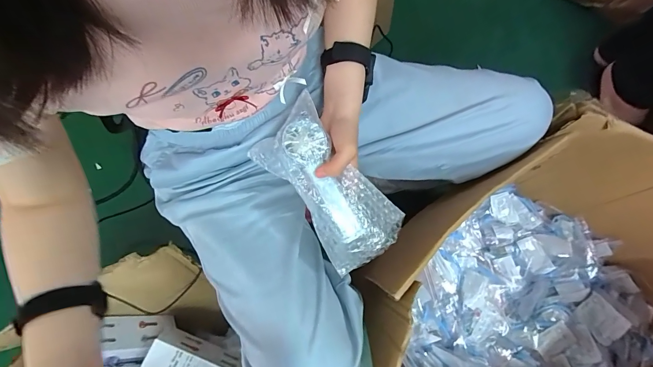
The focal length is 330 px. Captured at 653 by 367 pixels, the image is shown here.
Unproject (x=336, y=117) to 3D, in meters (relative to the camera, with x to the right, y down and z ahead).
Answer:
(0.012, -0.078, 0.390)

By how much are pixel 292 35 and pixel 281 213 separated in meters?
0.238

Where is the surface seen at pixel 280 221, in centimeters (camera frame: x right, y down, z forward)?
(-6.1, 5.1, 44.5)

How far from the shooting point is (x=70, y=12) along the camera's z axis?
0.168m

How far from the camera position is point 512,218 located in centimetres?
68.2

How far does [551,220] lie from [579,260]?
87mm

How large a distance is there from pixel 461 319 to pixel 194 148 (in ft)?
1.843

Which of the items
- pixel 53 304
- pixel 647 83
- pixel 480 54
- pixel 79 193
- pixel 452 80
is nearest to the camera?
pixel 53 304

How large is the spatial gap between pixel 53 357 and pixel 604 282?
32.73 inches

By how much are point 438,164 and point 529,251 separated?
29.9 cm

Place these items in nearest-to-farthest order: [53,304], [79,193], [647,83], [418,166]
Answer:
[53,304] < [79,193] < [418,166] < [647,83]

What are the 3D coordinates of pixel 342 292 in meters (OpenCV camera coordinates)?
(0.022, 0.147, 0.445)

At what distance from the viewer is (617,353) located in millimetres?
616

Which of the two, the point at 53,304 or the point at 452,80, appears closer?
the point at 53,304

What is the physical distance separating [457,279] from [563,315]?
215mm

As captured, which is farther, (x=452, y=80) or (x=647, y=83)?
(x=647, y=83)

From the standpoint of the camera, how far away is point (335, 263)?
15.81 inches

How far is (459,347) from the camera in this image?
0.636 metres

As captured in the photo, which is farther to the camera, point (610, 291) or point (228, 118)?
point (610, 291)

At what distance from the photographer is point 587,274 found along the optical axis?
0.616 metres

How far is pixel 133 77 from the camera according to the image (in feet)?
0.734

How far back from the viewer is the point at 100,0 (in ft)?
0.579

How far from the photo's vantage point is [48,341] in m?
0.267
